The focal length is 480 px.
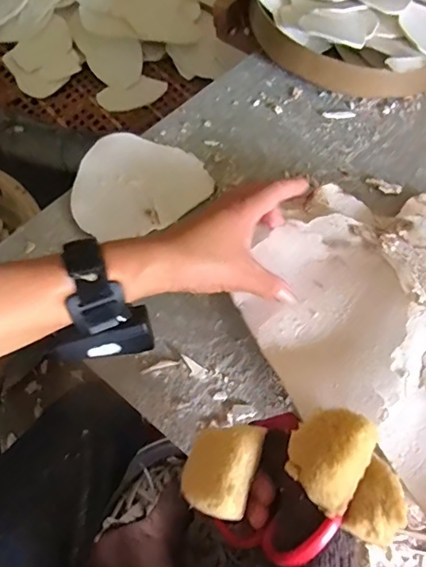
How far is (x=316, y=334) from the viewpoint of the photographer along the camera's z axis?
1.205ft

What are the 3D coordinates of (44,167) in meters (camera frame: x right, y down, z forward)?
(-0.336, -0.229, 0.985)

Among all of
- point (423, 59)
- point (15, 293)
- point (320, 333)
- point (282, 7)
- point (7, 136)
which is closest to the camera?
point (15, 293)

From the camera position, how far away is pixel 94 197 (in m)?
0.539

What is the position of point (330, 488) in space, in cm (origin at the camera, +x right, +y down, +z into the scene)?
(6.6, 11.6, 26.1)

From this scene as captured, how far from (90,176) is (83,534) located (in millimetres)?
375

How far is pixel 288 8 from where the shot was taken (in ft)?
2.209

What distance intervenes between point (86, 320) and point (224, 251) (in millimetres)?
102

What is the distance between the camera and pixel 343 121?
2.027ft

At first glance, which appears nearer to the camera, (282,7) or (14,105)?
(282,7)

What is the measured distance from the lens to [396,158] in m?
0.592

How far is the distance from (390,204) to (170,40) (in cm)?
67.0

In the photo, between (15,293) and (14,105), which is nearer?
(15,293)

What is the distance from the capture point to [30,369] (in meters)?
1.013

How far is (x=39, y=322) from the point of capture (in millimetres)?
301

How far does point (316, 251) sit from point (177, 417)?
19.6 centimetres

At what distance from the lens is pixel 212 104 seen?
0.620 m

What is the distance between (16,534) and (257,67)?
0.613m

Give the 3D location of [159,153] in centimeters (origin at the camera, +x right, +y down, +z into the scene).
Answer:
(-6.1, -14.7, 56.0)

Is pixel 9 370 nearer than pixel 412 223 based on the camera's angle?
No

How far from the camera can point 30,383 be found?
1.008m

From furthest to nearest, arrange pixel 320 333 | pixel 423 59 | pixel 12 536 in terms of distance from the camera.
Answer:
1. pixel 423 59
2. pixel 12 536
3. pixel 320 333

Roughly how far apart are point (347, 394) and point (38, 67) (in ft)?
3.165
